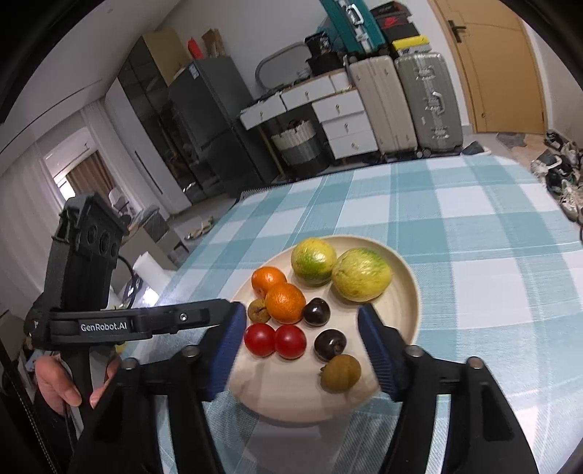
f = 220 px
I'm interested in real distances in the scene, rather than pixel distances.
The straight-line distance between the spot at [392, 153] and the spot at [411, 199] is 1.37 m.
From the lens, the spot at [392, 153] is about 1.41 m away.
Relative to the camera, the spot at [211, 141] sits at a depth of 1.73 m.
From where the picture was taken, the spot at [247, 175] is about 1.89 m away.
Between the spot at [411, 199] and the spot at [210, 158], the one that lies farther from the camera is the spot at [210, 158].
